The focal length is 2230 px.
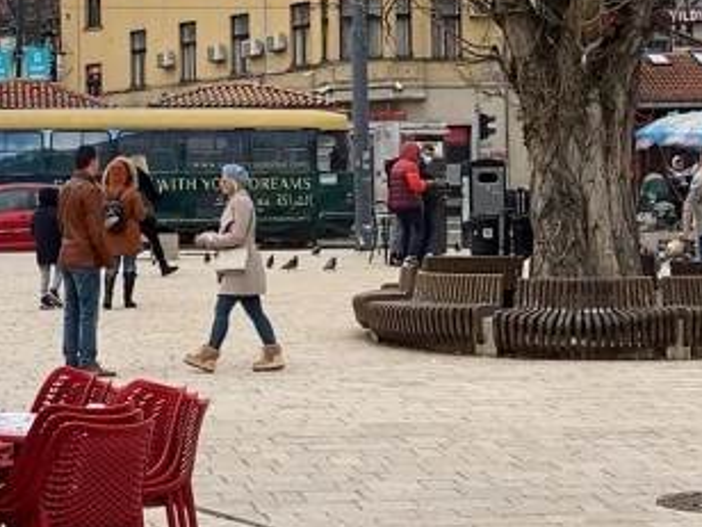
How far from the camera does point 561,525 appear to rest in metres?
10.4

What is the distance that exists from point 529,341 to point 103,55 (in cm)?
4973

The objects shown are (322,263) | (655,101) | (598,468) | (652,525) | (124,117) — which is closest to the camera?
(652,525)

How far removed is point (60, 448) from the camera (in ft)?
23.8

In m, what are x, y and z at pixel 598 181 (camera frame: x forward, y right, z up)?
(19.27, 2.11, 0.71)

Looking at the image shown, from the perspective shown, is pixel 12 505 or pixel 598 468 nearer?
pixel 12 505

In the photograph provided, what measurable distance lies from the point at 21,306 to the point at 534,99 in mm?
7728

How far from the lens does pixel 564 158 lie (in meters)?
19.3

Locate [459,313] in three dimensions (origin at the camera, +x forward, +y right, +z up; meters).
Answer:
(18.92, 0.90, -0.42)

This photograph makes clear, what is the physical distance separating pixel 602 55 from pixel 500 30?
1.05 meters

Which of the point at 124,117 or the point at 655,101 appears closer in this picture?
the point at 124,117

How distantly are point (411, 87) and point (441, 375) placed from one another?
40459 mm

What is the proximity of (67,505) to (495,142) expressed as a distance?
54538 mm

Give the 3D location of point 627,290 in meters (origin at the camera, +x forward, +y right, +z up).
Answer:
(18.75, 2.29, -0.22)

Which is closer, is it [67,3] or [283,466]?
[283,466]

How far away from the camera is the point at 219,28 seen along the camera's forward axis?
204ft

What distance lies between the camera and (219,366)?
17842mm

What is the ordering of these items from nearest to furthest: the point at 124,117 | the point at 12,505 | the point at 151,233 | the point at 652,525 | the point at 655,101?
1. the point at 12,505
2. the point at 652,525
3. the point at 151,233
4. the point at 124,117
5. the point at 655,101

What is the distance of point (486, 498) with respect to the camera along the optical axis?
11.2m

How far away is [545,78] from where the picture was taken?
19.3 meters

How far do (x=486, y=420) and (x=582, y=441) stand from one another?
3.51 feet

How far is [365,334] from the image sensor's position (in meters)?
20.8

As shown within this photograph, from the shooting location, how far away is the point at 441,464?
1240cm
